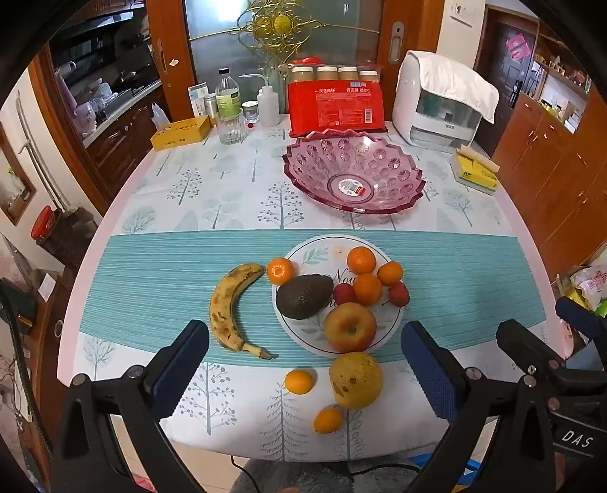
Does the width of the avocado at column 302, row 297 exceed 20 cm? No.
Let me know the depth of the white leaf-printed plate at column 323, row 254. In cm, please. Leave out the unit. 38.1
